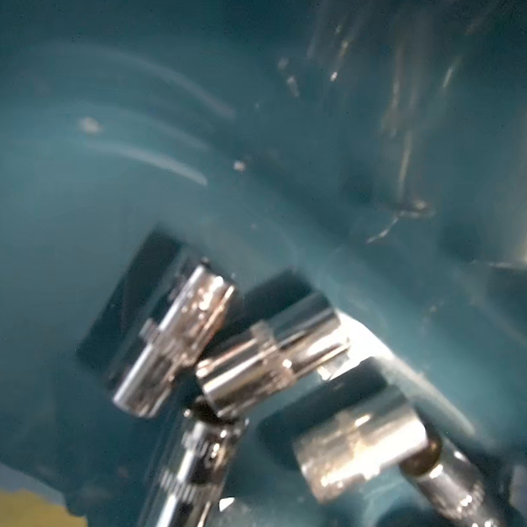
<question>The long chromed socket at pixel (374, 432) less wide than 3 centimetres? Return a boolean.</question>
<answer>True</answer>
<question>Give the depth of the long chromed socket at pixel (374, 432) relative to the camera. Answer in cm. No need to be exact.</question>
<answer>9 centimetres.</answer>
